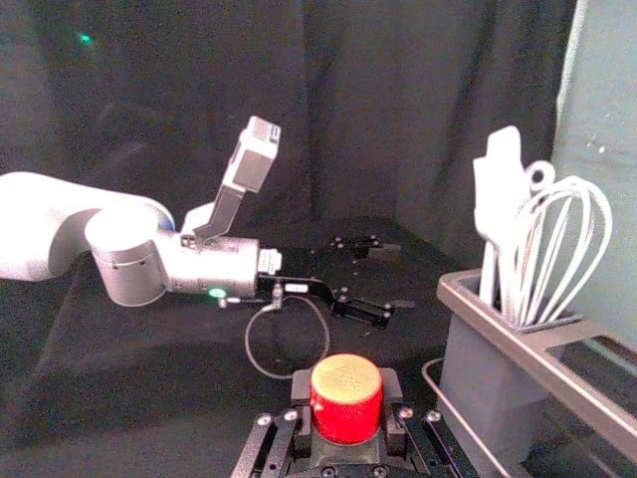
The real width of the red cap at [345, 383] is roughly 0.025 meters.
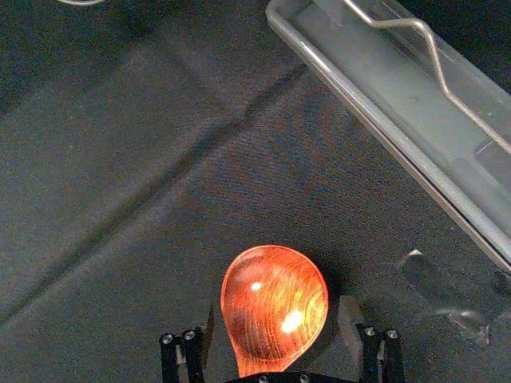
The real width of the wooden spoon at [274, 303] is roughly 0.062 meters.
